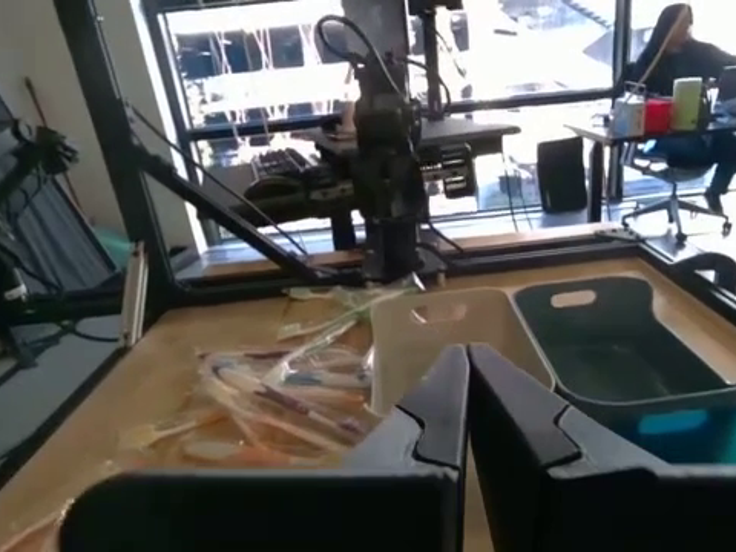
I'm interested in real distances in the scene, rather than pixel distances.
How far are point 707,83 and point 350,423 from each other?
8.233ft

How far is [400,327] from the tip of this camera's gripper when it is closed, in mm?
406

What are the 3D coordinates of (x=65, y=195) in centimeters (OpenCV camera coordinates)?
(-180.4, -48.4, 319.0)

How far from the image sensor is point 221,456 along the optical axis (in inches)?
16.72

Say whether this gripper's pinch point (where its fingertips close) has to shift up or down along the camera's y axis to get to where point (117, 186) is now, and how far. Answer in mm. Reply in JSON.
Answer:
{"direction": "up", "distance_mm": 138}

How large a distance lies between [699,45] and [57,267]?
3586 mm

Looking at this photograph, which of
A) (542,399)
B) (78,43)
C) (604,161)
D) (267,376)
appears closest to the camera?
(542,399)

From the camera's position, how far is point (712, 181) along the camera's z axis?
2784 mm

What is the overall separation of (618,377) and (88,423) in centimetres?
52.0

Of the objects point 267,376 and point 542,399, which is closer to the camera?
point 542,399

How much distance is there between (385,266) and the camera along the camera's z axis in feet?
2.38

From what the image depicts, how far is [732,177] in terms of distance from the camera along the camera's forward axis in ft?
8.64

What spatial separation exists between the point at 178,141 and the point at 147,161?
324.7cm

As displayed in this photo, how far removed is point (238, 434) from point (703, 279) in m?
0.56

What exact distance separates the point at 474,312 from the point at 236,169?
1.08 meters

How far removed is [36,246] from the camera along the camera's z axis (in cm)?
281.2

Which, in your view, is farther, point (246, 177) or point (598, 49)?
point (598, 49)

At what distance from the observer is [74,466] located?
459 millimetres

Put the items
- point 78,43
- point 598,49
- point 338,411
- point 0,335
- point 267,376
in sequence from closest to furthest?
point 338,411 → point 267,376 → point 78,43 → point 0,335 → point 598,49

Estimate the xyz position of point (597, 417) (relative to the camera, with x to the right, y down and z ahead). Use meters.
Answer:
(0.152, 0.094, 0.314)

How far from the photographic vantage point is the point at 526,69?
3346mm

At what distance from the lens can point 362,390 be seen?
0.48 meters

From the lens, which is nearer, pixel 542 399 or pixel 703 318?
pixel 542 399

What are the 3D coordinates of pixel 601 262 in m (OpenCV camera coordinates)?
(0.351, -0.020, 0.710)

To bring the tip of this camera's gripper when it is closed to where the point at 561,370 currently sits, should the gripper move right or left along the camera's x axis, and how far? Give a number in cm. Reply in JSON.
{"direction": "right", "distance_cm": 17.2}

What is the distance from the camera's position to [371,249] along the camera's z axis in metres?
0.82

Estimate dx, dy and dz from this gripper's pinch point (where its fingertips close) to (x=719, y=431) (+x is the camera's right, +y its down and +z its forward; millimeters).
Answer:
(216, 88, 203)
